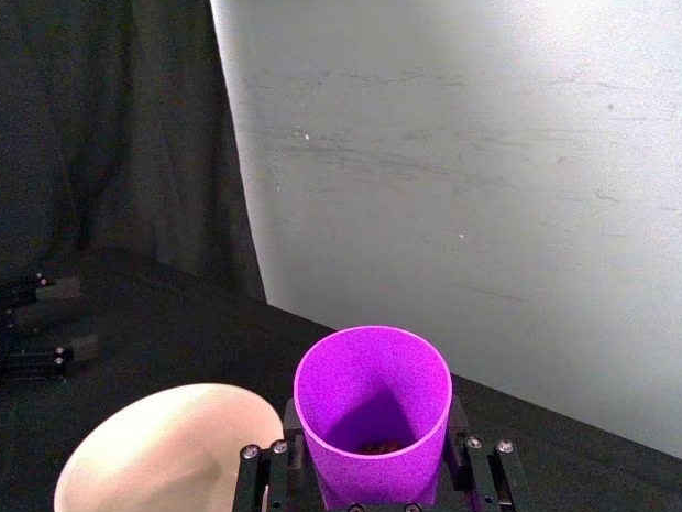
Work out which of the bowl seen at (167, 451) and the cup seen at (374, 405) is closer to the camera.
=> The cup
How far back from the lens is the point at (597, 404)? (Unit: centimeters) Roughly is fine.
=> ~68 centimeters
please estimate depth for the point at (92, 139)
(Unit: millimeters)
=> ~779 millimeters
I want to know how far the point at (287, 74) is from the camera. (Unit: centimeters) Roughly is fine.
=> ~81 centimeters
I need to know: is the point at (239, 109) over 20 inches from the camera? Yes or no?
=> Yes
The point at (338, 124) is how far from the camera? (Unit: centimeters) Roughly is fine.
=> ~78 centimeters
